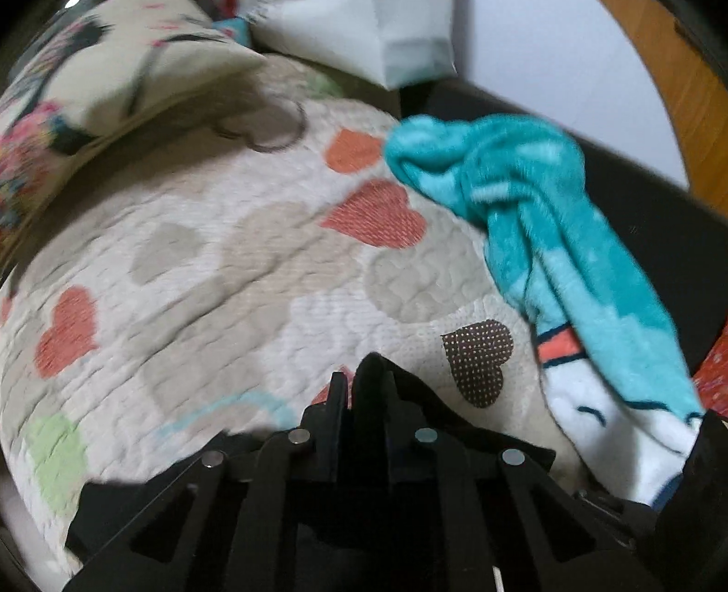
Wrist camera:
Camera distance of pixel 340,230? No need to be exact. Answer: 25 cm.
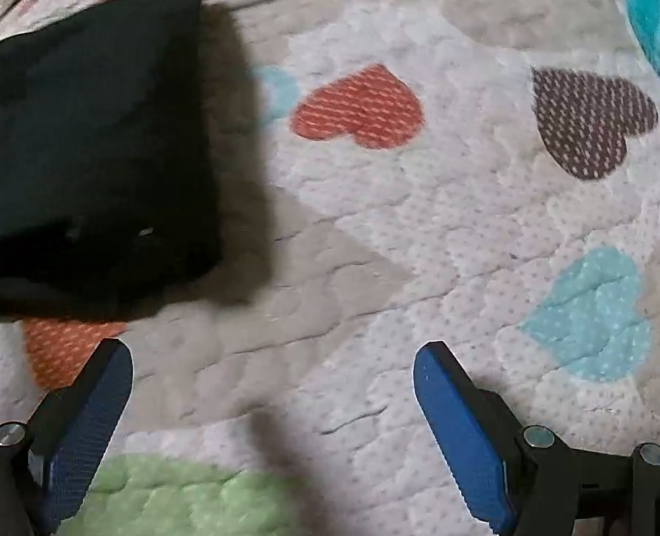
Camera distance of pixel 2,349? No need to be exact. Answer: 17 cm.
